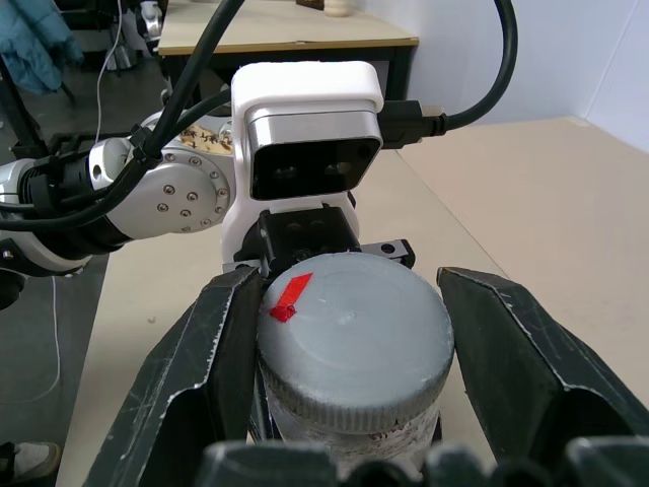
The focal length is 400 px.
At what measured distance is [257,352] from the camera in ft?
0.30

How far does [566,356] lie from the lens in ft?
0.20

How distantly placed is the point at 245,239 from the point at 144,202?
0.260 ft

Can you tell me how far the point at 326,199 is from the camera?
0.18m

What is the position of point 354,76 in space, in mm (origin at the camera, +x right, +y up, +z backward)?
(11, 54, -129)

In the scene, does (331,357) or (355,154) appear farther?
(355,154)

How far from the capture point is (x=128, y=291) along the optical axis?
0.37 metres

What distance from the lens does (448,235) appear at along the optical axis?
1.566ft

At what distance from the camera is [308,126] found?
12.4 centimetres

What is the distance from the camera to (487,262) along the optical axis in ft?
1.44

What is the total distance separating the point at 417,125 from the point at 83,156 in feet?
0.63

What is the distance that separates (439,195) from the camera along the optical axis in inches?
21.73

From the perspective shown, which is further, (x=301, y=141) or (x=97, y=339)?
(x=97, y=339)

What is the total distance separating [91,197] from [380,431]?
0.650ft

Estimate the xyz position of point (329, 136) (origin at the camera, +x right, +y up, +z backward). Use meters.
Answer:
(0.003, 0.033, -0.124)

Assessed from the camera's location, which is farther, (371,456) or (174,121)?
(174,121)
